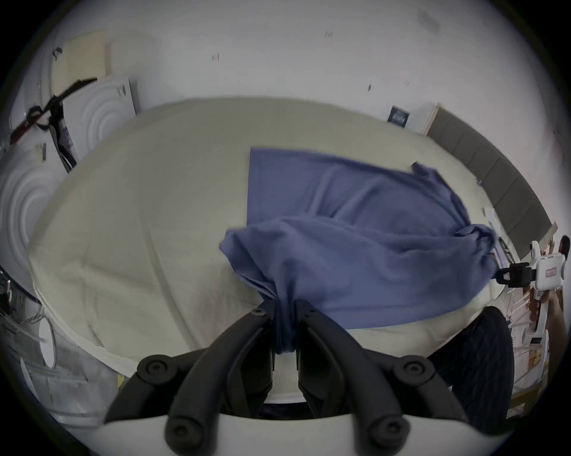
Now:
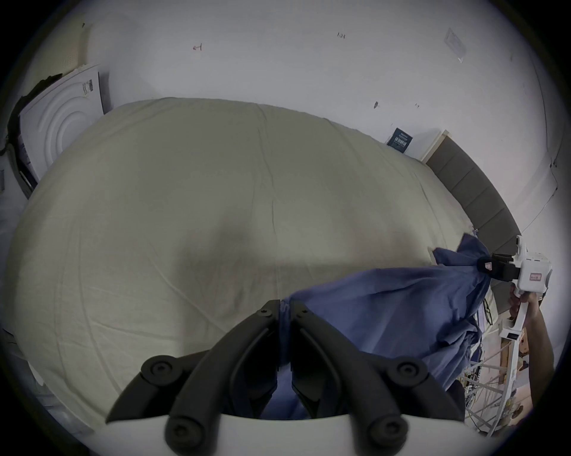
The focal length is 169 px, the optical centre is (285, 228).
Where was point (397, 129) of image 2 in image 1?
[393, 107]
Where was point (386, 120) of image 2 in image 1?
[382, 99]
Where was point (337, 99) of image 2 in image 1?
[335, 87]
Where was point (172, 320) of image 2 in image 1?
[223, 176]
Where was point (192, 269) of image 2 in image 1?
[240, 155]
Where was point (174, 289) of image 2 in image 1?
[226, 163]
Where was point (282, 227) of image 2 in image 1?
[298, 142]
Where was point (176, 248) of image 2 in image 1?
[228, 149]
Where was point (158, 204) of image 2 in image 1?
[213, 136]
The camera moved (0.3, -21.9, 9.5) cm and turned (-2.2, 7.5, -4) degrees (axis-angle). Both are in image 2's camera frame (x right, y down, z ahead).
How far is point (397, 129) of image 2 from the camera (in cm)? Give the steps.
In image 1: (393, 107)
Lens distortion: too large to triangulate
Depth by eye ≈ 81.2 cm
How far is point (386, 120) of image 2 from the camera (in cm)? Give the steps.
In image 1: (382, 99)
Lens distortion: too large to triangulate
Depth by eye ≈ 77.3 cm
